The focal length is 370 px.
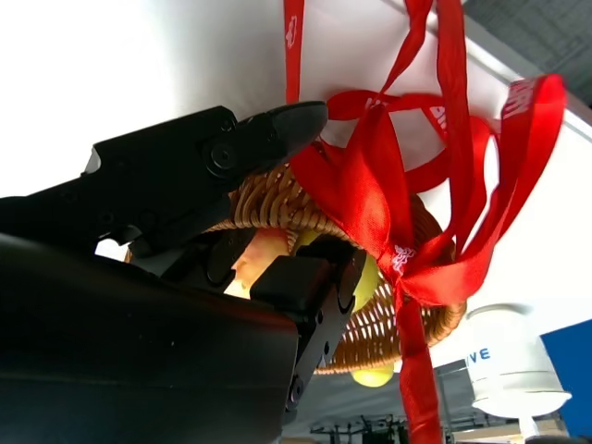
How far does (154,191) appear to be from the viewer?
75 millimetres

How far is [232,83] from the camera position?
179mm

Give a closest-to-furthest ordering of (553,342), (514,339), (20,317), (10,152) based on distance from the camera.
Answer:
1. (20,317)
2. (10,152)
3. (514,339)
4. (553,342)

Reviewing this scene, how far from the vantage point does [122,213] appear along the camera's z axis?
7.1 centimetres

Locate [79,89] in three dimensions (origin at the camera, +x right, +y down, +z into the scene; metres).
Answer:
(-0.107, -0.066, 0.177)

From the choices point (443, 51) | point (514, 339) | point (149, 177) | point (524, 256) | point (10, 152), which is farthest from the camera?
point (514, 339)

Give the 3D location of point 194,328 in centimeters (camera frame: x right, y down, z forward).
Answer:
(-1.9, 1.9, 6.5)

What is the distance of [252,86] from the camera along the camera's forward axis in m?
0.18

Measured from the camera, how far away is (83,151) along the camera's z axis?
8.13 inches

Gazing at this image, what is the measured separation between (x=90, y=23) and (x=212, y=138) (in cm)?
12.0

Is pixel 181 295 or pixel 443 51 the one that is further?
pixel 443 51

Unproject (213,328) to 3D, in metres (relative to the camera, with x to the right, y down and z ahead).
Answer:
(-0.016, 0.020, 0.068)

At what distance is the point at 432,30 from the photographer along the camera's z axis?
0.16 m

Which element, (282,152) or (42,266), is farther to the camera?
(282,152)

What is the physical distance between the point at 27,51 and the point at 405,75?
6.90 inches

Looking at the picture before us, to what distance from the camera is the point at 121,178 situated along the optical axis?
71 millimetres

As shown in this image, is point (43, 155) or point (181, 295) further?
point (43, 155)

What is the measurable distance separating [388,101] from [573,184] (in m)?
0.16

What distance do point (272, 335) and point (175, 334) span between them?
0.03 meters

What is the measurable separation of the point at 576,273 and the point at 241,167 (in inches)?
15.56

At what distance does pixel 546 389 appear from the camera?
1.173 ft

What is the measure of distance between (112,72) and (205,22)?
5.2 cm

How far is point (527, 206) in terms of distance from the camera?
265 millimetres
